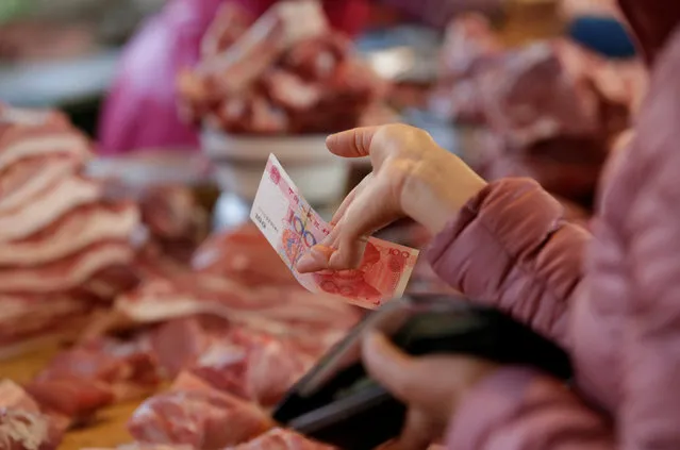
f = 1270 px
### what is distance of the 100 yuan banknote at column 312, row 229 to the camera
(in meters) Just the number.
0.974

